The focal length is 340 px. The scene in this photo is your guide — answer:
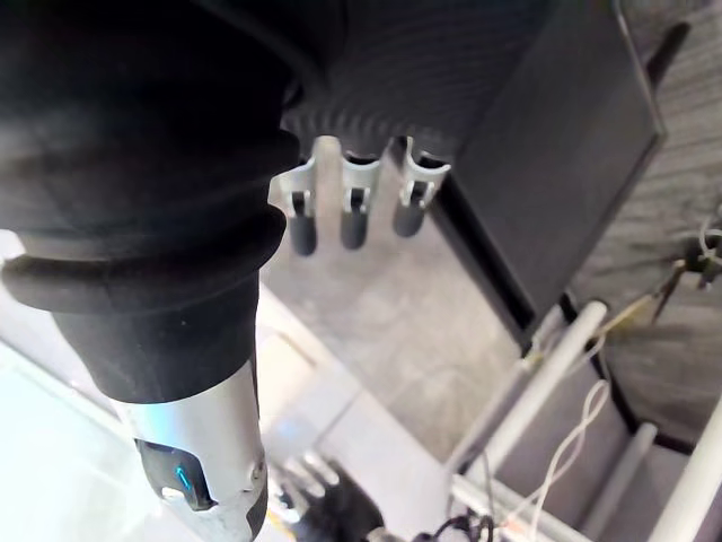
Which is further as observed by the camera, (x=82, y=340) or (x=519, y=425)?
(x=519, y=425)

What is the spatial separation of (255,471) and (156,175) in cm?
6.8

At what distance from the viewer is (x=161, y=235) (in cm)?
4.9

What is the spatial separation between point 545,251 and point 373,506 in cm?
33.6

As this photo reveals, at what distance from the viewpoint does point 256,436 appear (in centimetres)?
7.9

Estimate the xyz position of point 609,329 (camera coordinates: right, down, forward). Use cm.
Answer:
(82.8, 15.2, 110.0)

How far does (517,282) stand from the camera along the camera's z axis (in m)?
0.38

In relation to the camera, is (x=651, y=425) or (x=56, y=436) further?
(x=651, y=425)

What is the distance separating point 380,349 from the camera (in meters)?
0.31

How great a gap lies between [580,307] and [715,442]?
47.8 centimetres

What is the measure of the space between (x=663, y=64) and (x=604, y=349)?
0.96m

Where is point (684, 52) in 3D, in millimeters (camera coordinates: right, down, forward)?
(521, -361, 522)

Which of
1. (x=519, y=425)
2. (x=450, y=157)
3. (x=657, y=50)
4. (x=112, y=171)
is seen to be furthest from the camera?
(x=519, y=425)

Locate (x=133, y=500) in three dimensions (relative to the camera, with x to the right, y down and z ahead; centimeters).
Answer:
(-41.7, 41.6, 64.2)

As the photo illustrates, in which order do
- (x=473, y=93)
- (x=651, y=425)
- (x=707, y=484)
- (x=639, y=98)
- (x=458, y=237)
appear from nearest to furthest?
(x=473, y=93)
(x=458, y=237)
(x=639, y=98)
(x=707, y=484)
(x=651, y=425)

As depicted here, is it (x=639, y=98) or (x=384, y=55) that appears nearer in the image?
(x=384, y=55)

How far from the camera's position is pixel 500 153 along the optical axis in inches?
13.91

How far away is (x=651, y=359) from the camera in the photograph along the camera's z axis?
1.07 metres

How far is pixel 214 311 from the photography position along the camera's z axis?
6.1 cm

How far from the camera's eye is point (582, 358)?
3.661ft

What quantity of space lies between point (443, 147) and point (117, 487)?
827 mm

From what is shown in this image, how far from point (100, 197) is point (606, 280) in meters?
1.19

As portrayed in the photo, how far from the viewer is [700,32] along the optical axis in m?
0.49
